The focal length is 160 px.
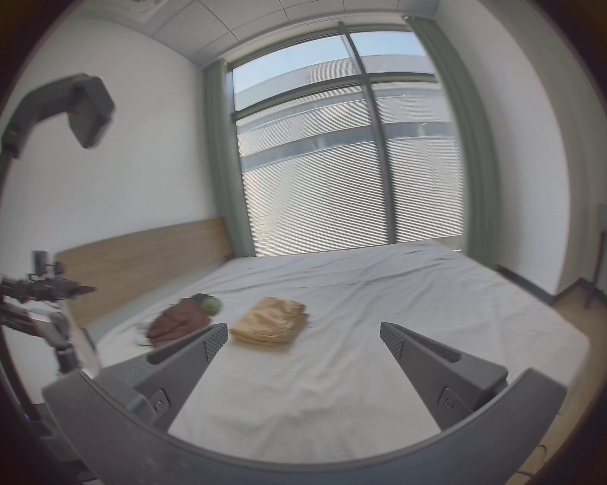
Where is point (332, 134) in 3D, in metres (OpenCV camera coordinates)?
(0.279, -1.029, 1.391)

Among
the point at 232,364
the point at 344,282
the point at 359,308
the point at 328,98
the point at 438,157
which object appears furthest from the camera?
the point at 328,98

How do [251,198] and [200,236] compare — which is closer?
[200,236]

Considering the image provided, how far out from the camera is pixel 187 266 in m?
1.141

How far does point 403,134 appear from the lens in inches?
46.21

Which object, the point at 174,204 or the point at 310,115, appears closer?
the point at 174,204

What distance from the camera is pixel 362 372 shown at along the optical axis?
325mm

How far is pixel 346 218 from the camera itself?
1.528 metres

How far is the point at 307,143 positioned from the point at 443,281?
5.106 feet

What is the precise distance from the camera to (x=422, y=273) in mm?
726

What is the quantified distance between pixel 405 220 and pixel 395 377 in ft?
4.439

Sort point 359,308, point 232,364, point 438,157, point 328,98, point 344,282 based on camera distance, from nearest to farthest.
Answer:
point 232,364 < point 359,308 < point 344,282 < point 438,157 < point 328,98

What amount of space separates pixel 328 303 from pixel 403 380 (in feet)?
1.371

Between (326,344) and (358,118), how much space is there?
178.0cm

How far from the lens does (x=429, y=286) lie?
1.981 feet

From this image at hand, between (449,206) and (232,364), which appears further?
(449,206)

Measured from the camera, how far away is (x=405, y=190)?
1274 millimetres

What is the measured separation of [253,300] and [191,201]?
44.90 inches

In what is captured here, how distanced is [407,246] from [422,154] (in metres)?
0.858

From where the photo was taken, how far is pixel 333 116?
1.341 metres

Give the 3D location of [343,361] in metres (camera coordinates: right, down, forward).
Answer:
(0.107, 0.318, 0.371)

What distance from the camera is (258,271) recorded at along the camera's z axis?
1216mm

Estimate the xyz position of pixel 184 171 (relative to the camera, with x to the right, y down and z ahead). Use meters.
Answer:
(-1.086, -0.651, 1.231)
